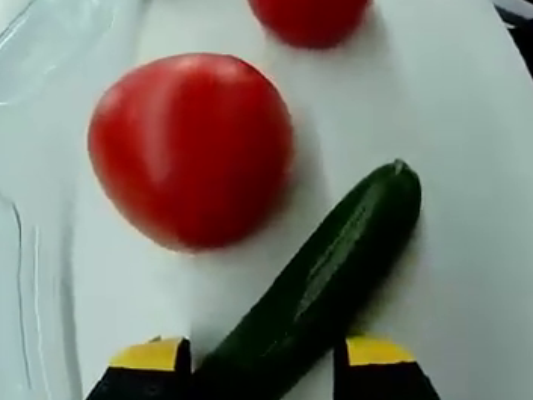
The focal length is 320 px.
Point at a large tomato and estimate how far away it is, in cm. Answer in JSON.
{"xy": [192, 148], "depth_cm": 8.6}
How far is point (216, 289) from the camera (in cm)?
13.1
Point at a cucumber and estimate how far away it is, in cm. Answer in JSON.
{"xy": [319, 289], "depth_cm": 10.8}
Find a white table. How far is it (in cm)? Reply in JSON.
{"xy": [462, 115], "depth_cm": 14.7}
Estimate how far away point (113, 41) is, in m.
0.180
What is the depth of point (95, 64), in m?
0.176
